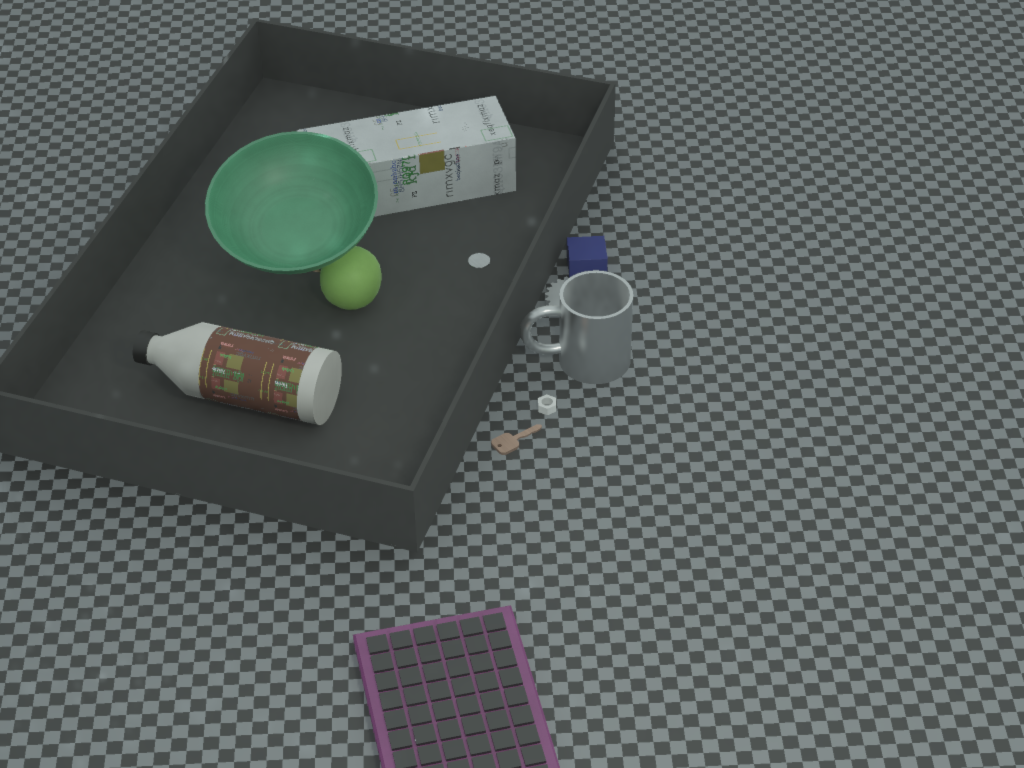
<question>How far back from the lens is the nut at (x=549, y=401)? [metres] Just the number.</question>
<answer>1.80</answer>
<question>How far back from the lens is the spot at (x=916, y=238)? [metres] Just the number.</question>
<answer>1.97</answer>
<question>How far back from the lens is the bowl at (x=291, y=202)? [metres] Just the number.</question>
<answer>1.91</answer>
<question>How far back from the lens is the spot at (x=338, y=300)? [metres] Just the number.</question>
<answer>1.87</answer>
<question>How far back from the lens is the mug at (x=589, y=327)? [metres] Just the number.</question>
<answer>1.77</answer>
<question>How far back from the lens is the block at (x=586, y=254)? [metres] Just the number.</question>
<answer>1.92</answer>
